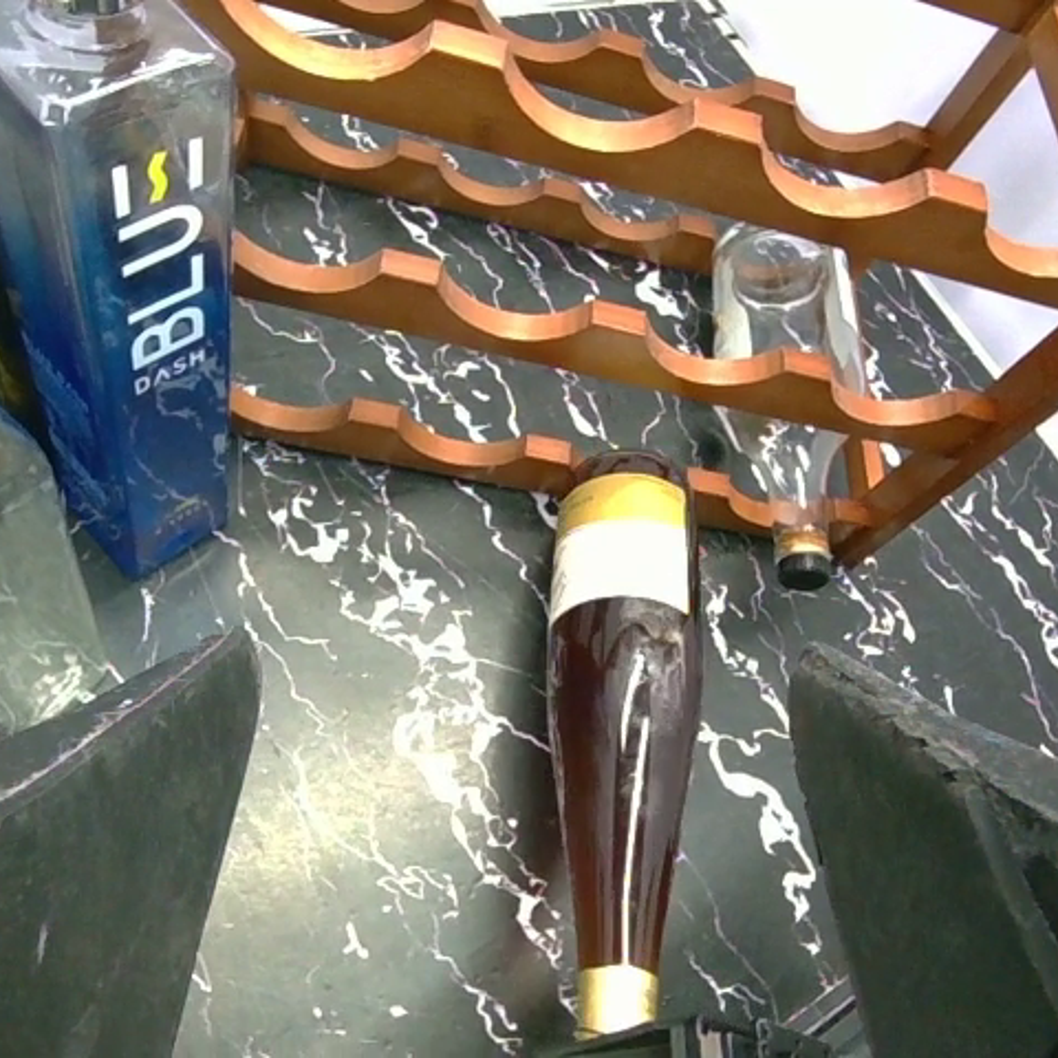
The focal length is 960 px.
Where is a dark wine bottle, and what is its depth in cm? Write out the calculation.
Position in the image: (622, 594)
Endpoints: (552, 743), (693, 743)
Size in the image = 693 − 552 = 141 px
Actual size ≈ 5.8 cm
Distance from the camera = focal length × actual size / size in the image = 960 × 5.8 / 141 = 39.5 cm
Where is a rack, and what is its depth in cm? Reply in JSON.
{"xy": [695, 155], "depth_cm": 34.5}
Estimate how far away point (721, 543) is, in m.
0.579
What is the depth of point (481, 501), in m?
0.545
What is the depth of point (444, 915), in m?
0.437
